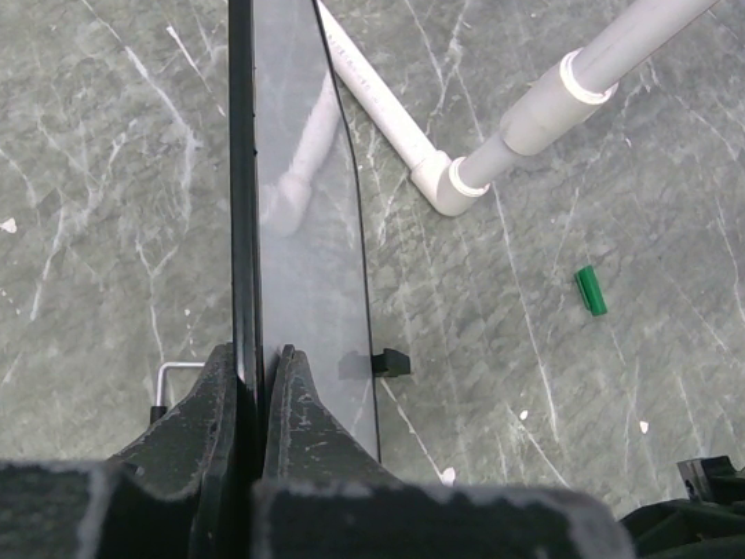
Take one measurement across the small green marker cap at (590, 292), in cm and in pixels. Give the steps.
True span ≈ 3.9 cm
Edge pixels: (582, 269), (598, 314)
Span in pixels = √((598 − 582)² + (314 − 269)²) = 48 px
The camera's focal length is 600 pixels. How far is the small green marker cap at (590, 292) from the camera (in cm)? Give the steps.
Depth = focal length × true span ÷ span in pixels = 600 × 3.9 ÷ 48 = 48.8 cm
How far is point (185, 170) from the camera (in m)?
0.45
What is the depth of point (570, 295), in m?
0.49
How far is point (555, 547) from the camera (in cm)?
3.3
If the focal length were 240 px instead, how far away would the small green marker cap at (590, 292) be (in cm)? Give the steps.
Depth = focal length × true span ÷ span in pixels = 240 × 3.9 ÷ 48 = 19.5 cm
